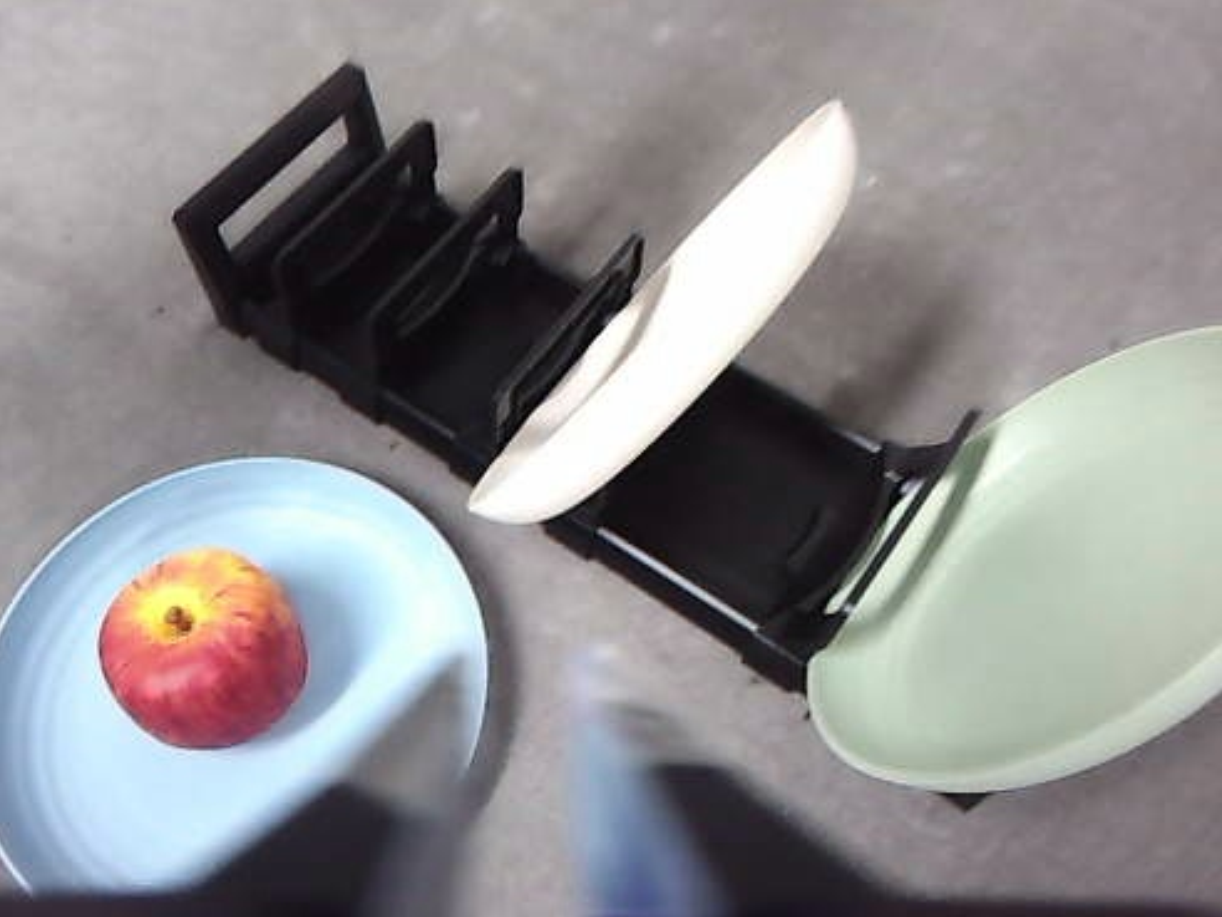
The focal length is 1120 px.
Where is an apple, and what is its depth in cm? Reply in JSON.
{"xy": [202, 639], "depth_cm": 39.7}
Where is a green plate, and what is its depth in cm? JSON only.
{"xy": [1096, 570], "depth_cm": 38.7}
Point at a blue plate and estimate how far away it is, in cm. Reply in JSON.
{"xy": [88, 801], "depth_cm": 43.4}
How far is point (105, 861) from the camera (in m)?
0.423
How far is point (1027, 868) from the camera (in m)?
0.416
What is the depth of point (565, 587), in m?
0.479
